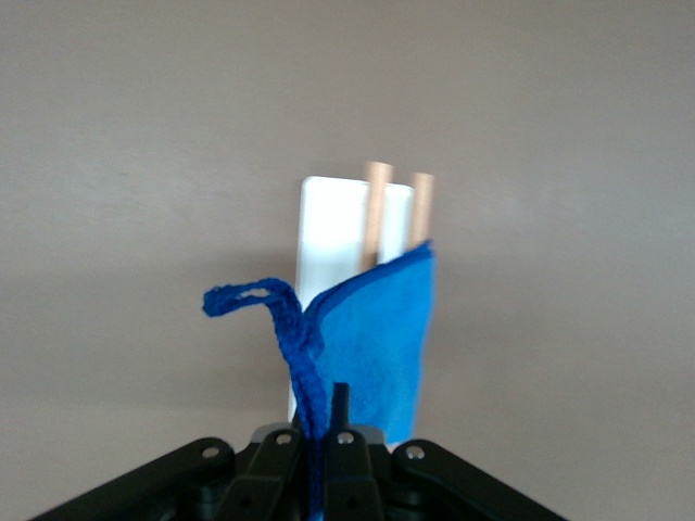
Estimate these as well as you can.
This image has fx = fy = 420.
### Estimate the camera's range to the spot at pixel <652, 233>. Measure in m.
0.48 metres.

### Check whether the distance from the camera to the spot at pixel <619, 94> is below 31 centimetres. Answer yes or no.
No.

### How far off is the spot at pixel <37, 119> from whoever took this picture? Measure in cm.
35 centimetres.

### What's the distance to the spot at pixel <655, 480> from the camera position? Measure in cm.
50 centimetres.

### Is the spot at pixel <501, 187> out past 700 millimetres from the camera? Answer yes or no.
No.

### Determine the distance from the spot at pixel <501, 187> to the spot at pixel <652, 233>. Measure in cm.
20 centimetres.

